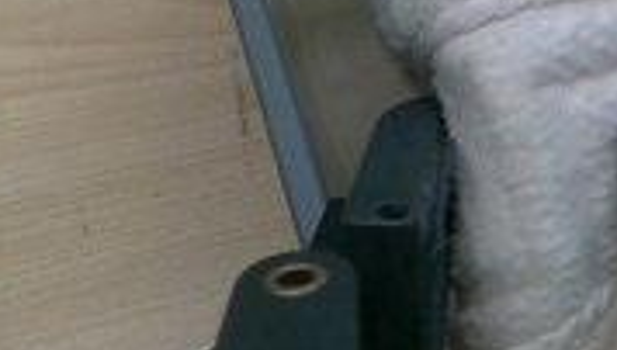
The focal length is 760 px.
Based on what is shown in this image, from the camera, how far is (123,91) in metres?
0.224

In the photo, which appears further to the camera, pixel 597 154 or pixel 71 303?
pixel 71 303

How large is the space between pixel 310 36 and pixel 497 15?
0.129 m

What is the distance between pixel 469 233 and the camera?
0.319 ft

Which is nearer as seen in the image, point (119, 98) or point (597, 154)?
point (597, 154)

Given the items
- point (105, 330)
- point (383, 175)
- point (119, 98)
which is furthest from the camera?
point (119, 98)

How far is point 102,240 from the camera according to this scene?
0.670 ft

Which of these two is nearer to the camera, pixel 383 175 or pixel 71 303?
pixel 383 175

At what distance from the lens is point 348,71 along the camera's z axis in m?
0.212

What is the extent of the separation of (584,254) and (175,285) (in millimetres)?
121

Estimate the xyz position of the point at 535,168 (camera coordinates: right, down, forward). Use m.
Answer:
(0.029, -0.001, 0.094)

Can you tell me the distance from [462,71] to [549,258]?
0.027 m

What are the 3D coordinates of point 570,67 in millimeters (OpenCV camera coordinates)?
(34, -14, 94)

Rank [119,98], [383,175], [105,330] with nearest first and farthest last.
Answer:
[383,175], [105,330], [119,98]

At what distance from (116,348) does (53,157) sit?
5.7 centimetres

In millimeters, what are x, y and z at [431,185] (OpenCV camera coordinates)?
(14, 1, 83)

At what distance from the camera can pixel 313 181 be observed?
87mm

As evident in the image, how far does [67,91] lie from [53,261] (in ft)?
0.164

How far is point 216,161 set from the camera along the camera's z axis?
0.210m

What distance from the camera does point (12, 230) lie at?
0.209m

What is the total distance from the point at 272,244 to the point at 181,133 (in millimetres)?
43

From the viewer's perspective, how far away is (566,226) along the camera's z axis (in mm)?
95

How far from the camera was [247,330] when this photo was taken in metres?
0.065
